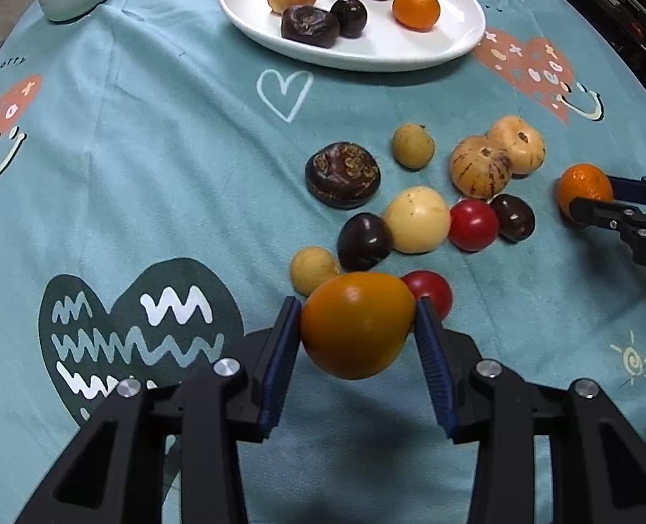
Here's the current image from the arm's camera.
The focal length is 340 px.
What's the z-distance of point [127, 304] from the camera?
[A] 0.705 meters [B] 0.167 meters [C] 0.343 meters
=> [B] 0.167 meters
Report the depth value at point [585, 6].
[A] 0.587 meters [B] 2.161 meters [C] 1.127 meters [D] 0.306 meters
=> [A] 0.587 meters
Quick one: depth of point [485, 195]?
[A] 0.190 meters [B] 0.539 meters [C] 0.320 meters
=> [A] 0.190 meters
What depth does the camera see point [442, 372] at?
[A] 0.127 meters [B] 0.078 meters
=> [B] 0.078 meters
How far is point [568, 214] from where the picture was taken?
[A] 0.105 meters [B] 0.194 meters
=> [B] 0.194 meters
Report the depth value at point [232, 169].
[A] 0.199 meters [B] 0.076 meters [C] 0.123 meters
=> [A] 0.199 meters
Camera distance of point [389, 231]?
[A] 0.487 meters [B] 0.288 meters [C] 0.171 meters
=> [C] 0.171 meters
